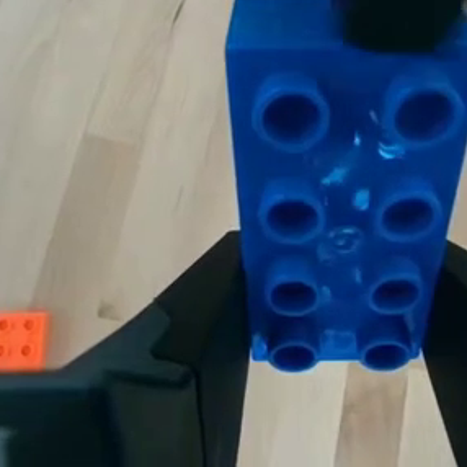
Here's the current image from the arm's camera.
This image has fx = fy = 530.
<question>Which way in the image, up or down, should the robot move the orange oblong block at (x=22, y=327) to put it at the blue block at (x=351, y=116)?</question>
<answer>Up.</answer>
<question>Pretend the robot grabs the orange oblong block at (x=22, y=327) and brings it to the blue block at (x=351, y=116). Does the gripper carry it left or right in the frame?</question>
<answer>Right.</answer>
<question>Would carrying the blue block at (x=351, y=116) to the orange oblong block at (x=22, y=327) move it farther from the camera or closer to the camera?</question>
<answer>Farther.</answer>
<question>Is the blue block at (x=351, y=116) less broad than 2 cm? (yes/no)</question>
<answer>No.</answer>
